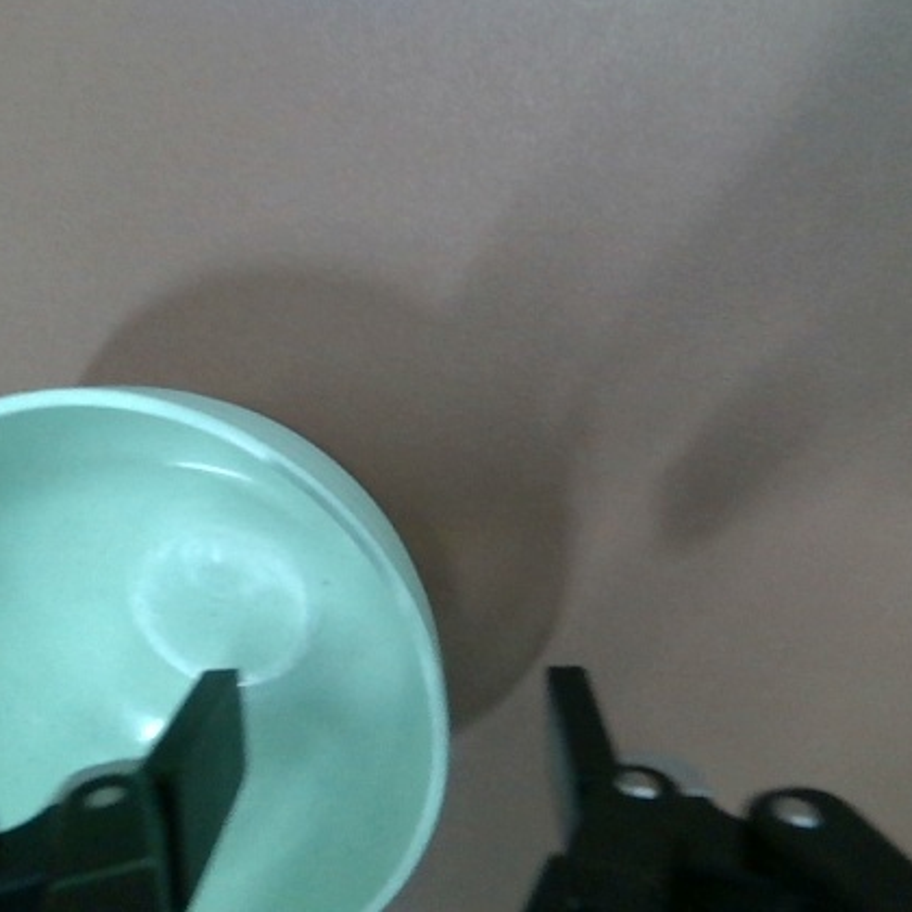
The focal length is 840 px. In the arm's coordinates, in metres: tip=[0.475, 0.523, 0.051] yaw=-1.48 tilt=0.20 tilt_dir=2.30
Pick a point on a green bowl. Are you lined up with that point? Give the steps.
Green bowl: pixel (57, 554)
Where the gripper would land: (421, 629)
Error right in the image ≈ -0.083 m
Error up in the image ≈ 0.018 m
Image right, in the arm's axes = (cos(yaw), sin(yaw)) = (cos(-1.48), sin(-1.48)) = (0.091, -0.996)
Image up, in the arm's axes = (-sin(yaw), cos(yaw)) = (0.996, 0.091)
Move = error right × image right + error up × image up = -0.083 × (0.091, -0.996) + 0.018 × (0.996, 0.091) = (0.010, 0.084) m
New position = tip + move = (0.475, 0.523) + (0.010, 0.084) = (0.485, 0.607) m
Distance to move = √(0.010² + 0.084²) = 0.085 m
Lined up (within 0.02 m)? 0.085 ≥ 0.02, so no
